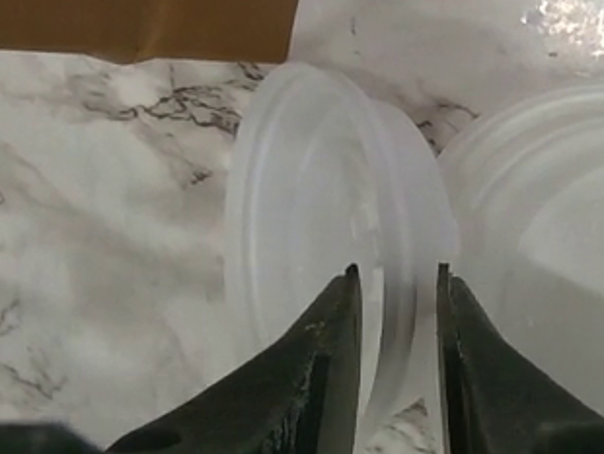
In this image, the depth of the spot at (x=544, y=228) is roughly 163 mm.
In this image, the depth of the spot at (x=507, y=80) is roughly 184 mm.
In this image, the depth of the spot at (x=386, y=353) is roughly 158 mm.
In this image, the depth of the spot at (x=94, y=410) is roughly 275 mm.
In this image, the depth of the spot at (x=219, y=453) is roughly 73 mm.
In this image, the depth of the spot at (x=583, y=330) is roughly 162 mm.
